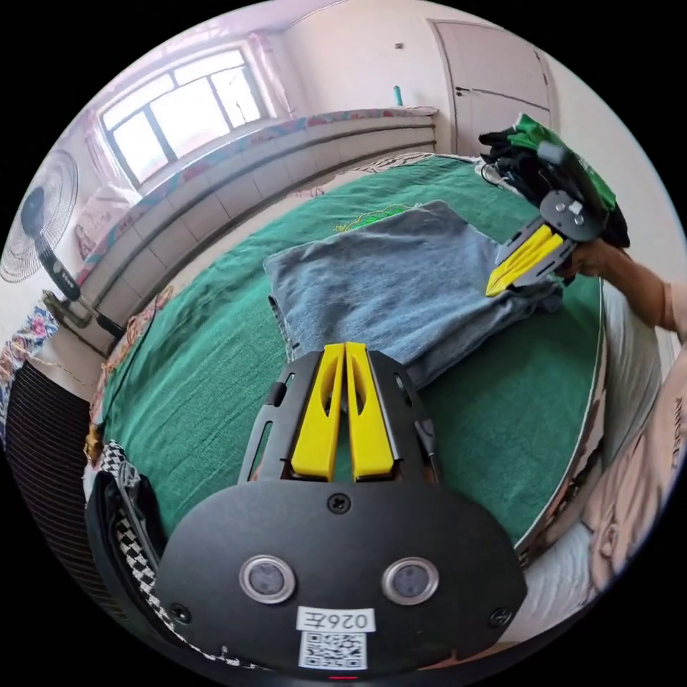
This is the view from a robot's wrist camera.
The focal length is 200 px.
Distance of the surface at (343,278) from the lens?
26.1 centimetres.

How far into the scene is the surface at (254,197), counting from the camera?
92.1 centimetres.

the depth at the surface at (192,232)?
80.0 centimetres.

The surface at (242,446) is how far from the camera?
22.4 centimetres.

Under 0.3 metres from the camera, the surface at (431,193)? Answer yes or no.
No.

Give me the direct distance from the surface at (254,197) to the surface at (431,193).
103.1 centimetres.

